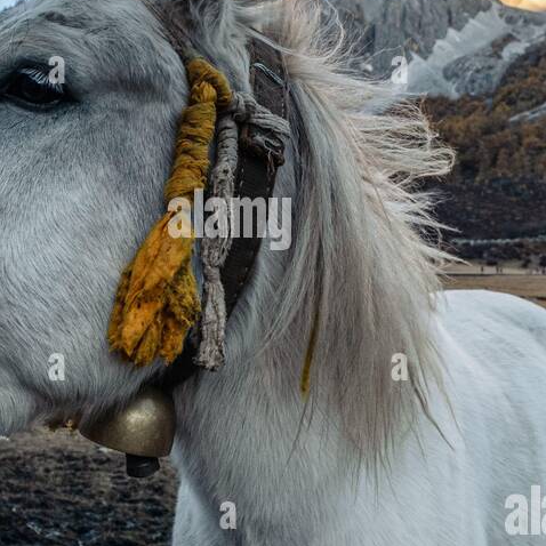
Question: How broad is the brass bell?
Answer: 7.9 centimeters

